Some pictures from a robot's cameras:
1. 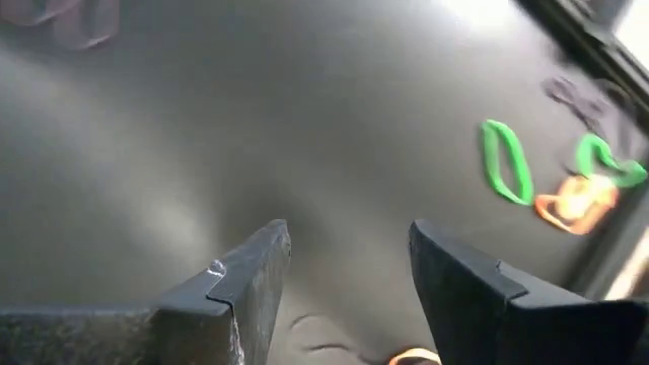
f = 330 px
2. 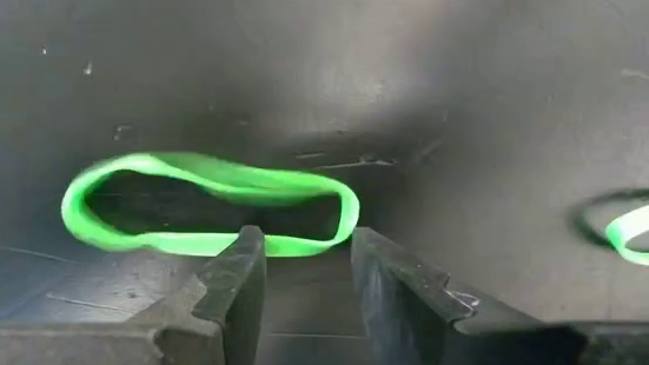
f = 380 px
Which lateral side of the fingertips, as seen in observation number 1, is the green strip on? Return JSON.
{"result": "right"}
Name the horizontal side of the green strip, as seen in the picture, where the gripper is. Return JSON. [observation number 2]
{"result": "left"}
